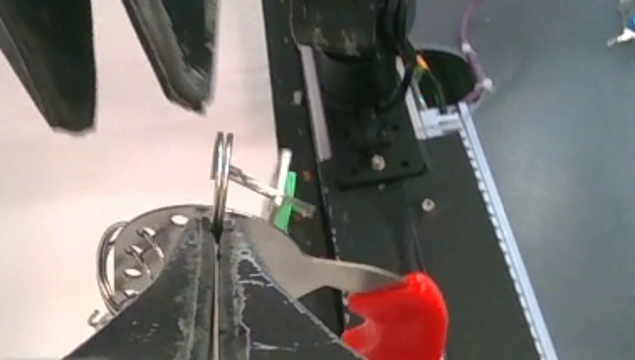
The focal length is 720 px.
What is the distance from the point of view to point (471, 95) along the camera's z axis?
2.070ft

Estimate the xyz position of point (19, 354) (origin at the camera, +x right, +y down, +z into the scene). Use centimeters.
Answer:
(-22.3, 13.0, 52.0)

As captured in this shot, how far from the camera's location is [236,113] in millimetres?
655

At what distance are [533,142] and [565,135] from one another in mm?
25

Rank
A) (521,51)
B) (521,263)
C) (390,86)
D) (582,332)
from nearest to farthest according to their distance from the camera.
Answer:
(582,332) → (521,263) → (390,86) → (521,51)

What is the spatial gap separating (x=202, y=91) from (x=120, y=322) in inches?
2.65

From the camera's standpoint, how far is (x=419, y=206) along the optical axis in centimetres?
56.7

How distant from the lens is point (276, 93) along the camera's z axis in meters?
0.665

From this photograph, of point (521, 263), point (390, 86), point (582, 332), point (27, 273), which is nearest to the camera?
point (582, 332)

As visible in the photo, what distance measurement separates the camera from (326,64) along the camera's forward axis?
60.0 cm

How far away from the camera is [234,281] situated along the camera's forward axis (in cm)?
10.7

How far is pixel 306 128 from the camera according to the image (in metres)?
0.636

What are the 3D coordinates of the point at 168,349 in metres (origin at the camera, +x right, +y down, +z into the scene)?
(-0.017, 0.019, 0.082)

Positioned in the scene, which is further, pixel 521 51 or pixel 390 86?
pixel 521 51

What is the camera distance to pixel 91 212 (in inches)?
23.48

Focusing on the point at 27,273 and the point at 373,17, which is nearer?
the point at 373,17

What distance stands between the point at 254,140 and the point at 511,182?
0.699 ft

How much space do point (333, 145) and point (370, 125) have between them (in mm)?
35

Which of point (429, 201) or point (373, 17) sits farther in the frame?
point (429, 201)

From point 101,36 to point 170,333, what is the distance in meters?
0.713

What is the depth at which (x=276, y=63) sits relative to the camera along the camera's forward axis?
0.691 metres

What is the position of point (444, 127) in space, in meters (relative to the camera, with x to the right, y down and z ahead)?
(0.102, -0.044, 0.613)

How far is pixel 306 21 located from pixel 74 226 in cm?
25.6
